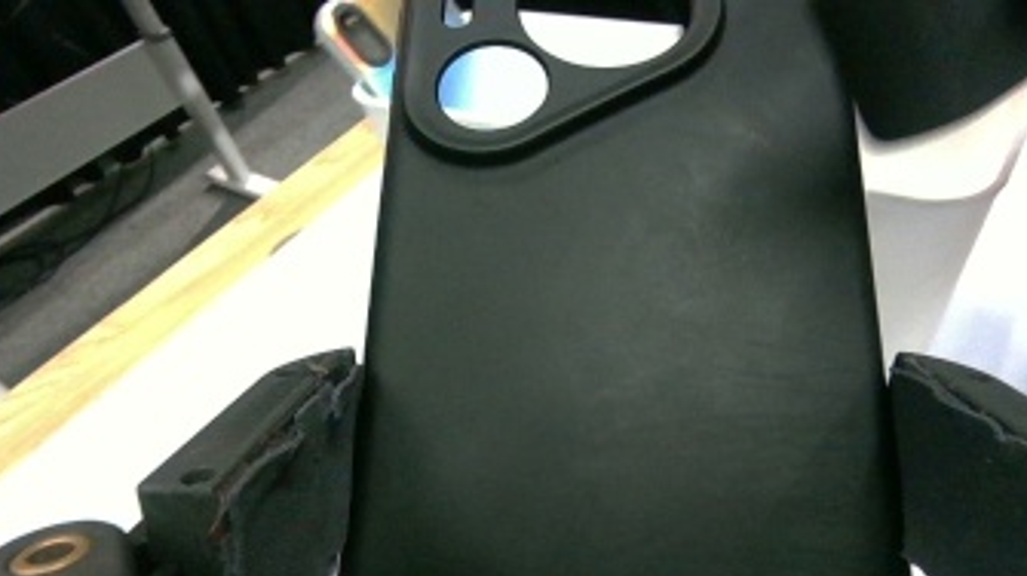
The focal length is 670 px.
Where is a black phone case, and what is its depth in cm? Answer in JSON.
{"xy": [626, 574], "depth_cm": 8.0}
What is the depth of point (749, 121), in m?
0.098
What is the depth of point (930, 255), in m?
0.215
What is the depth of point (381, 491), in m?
0.082
